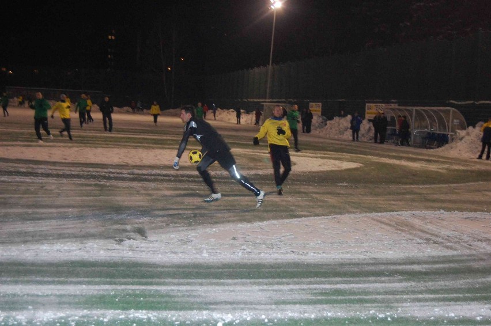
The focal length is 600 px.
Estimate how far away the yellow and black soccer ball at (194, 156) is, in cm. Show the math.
Opposite edges: (195, 149), (195, 164)
Actual span ≈ 24.7 cm
Apparent span = 164 - 149 = 15 px
Distance from the camera = focal length × actual span / apparent span = 600 × 24.7 / 15 = 988.0 cm
